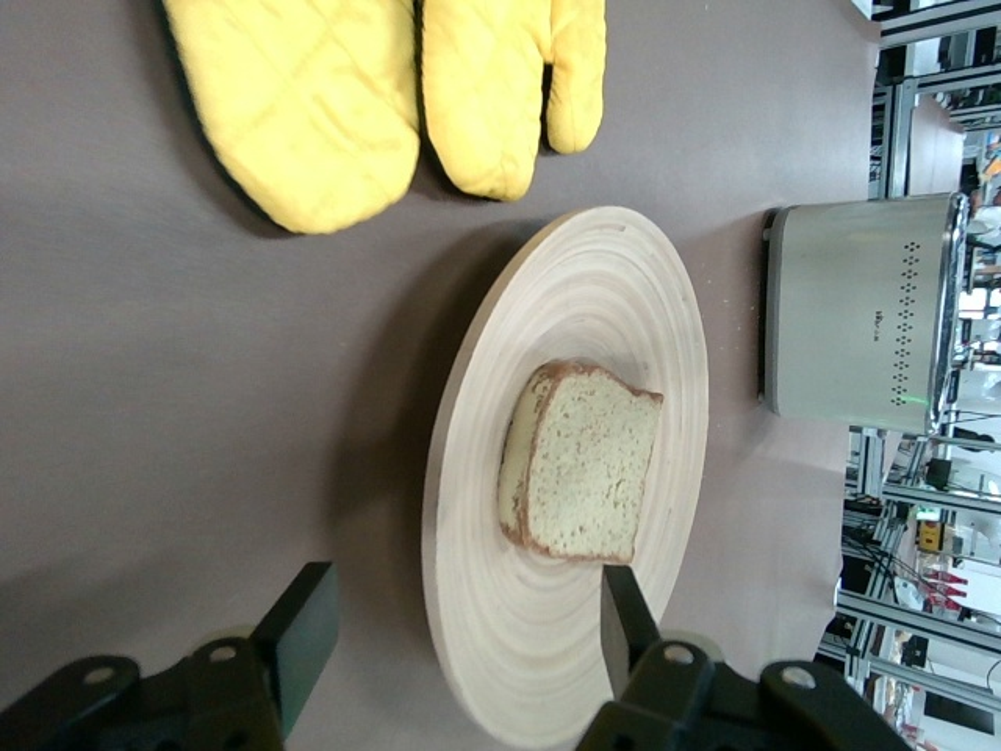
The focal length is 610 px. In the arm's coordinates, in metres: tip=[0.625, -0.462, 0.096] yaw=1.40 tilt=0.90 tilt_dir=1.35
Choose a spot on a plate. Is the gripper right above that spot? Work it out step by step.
Plate: pixel (596, 290)
Spot straight below the gripper: (262, 529)
Offset right in the image ≈ 0.199 m
Offset up in the image ≈ 0.089 m
Image right, in the arm's axes = (cos(yaw), sin(yaw)) = (cos(1.40), sin(1.40)) = (0.170, 0.985)
Image up, in the arm's axes = (-sin(yaw), cos(yaw)) = (-0.985, 0.170)
Move = offset right * image right + offset up * image up = 0.199 * (0.170, 0.985) + 0.089 * (-0.985, 0.170) = (-0.054, 0.211) m
New position = tip + move = (0.625, -0.462) + (-0.054, 0.211) = (0.571, -0.251) m
Distance to move = sqrt((-0.054)^2 + 0.211^2) = 0.218 m
Lined up (within 0.02 m)? 0.218 >= 0.02, so no
